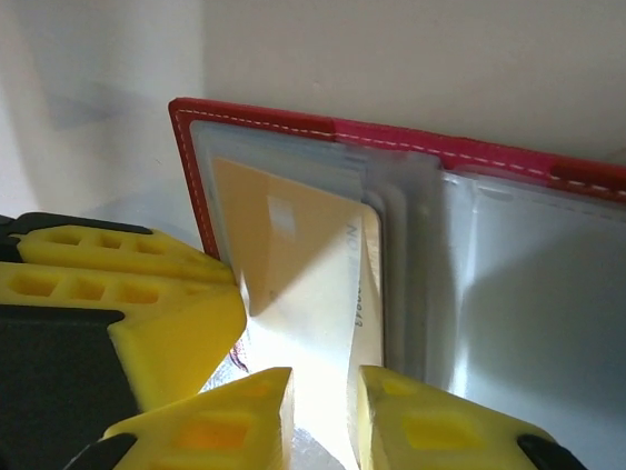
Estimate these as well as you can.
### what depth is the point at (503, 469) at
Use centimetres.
5.6

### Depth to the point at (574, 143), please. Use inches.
2.5

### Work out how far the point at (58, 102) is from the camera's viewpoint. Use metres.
0.198

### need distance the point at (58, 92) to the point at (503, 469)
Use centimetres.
21.5

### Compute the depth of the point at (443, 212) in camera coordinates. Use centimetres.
7.7

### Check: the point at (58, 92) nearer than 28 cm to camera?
Yes

